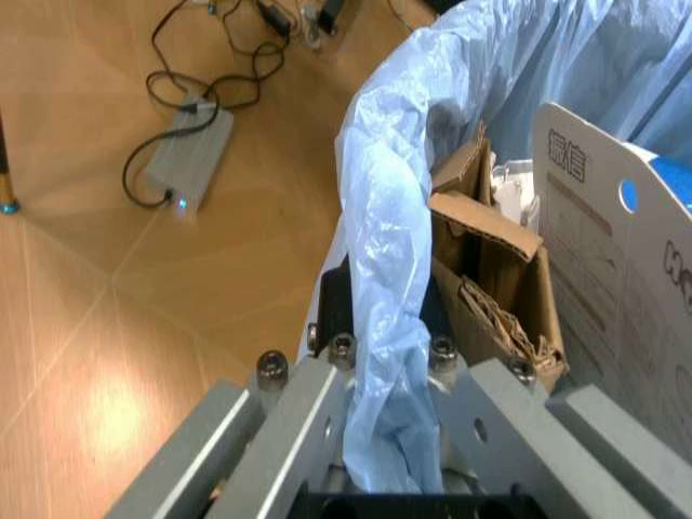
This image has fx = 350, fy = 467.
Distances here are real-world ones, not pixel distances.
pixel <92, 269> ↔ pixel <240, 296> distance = 0.316 meters
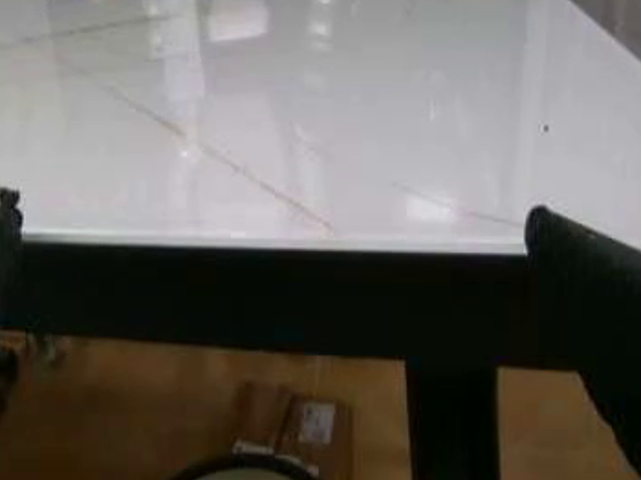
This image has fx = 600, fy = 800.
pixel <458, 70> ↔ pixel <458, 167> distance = 0.105 meters
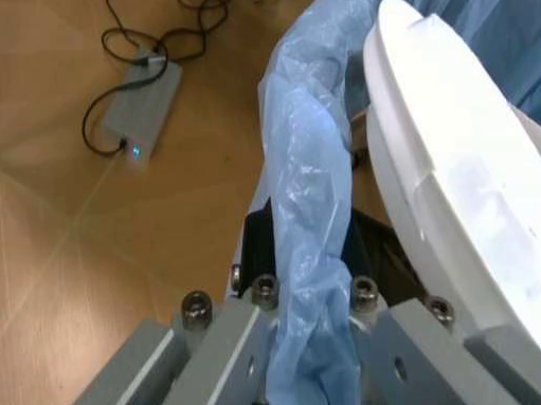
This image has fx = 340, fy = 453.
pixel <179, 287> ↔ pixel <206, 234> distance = 0.134 meters
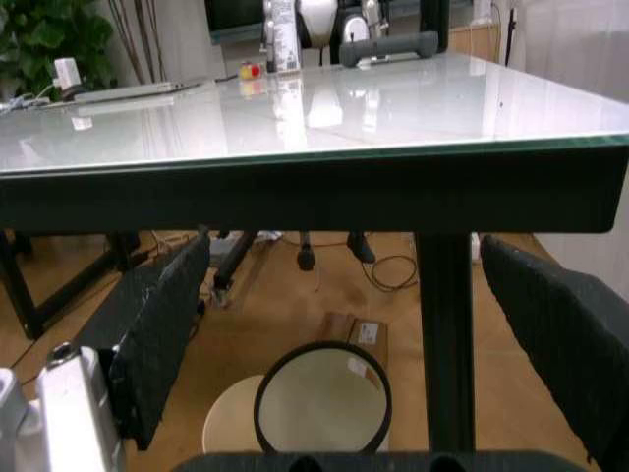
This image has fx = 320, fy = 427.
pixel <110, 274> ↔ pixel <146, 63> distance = 1.498 meters
